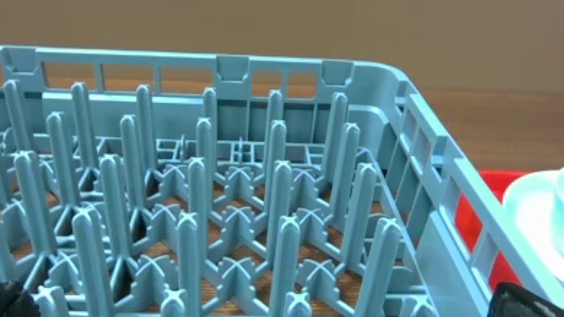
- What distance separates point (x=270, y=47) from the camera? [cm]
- Its depth is about 58.9 centimetres.
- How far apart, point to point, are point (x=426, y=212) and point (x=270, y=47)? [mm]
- It's about 333 millimetres.
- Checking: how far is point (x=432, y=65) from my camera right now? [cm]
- I'd estimate 62.0 centimetres.
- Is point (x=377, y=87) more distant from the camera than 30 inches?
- no
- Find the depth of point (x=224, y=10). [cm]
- Roughly 55.8 centimetres from the viewpoint.
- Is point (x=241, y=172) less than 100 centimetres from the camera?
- yes
